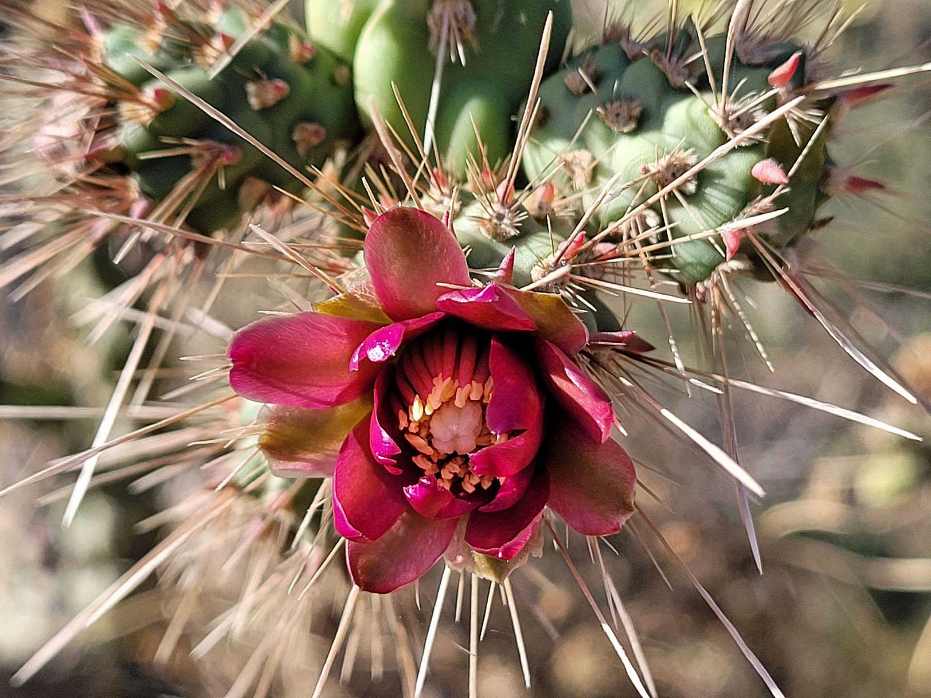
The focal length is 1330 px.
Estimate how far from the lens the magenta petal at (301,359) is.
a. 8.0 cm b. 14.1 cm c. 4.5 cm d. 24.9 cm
b
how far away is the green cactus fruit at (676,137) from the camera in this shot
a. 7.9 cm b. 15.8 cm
b
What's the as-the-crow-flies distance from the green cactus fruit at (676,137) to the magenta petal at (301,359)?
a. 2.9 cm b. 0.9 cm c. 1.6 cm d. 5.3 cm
d
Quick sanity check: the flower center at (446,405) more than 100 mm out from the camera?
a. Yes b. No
a
